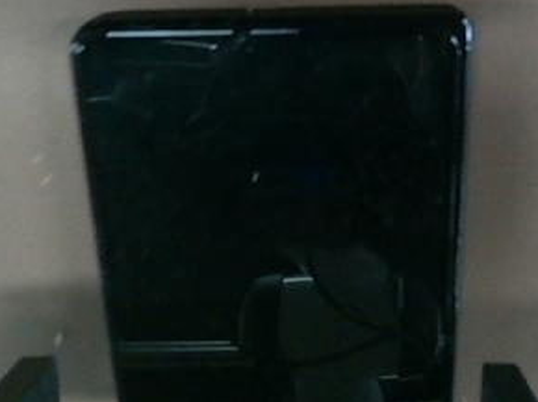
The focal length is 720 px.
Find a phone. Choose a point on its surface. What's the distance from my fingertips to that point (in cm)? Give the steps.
Where the fingertips would meet: at (276, 378), depth ~ 16.4 cm
Phone: at (275, 150), depth ~ 12.7 cm
Forward = object depth - fingertip depth = 12.7 - 16.4 = -3.7 cm
Right of the fingertips ~ 0.2 cm
Down from the fingertips ~ -5.4 cm
Total distance = sqrt(forward**2 + right**2 + down**2) = sqrt((-3.7)**2 + 0.2**2 + (-5.4)**2) = 6.5 cm
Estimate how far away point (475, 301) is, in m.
0.149
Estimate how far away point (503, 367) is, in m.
0.141
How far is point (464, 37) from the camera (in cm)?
12.2
